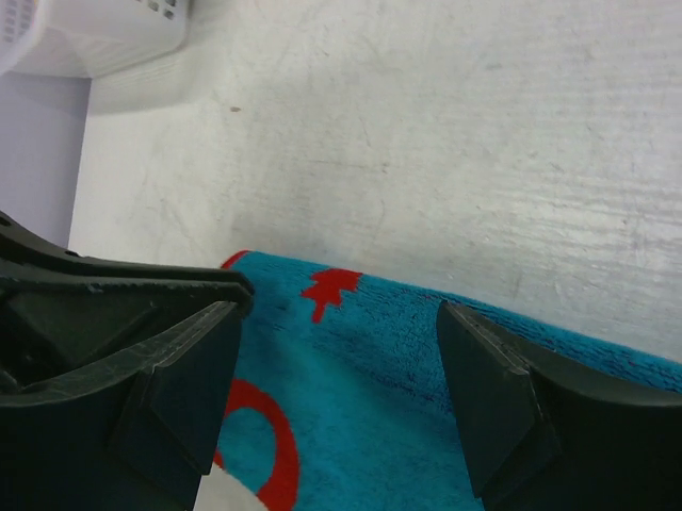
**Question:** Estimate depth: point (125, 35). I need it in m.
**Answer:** 0.324

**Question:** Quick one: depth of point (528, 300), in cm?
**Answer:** 14.4

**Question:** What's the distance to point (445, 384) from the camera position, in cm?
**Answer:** 15.2

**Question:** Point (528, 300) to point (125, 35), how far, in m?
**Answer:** 0.348

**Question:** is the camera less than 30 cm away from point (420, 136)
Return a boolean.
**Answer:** true

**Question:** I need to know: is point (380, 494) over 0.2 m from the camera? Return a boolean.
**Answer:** false

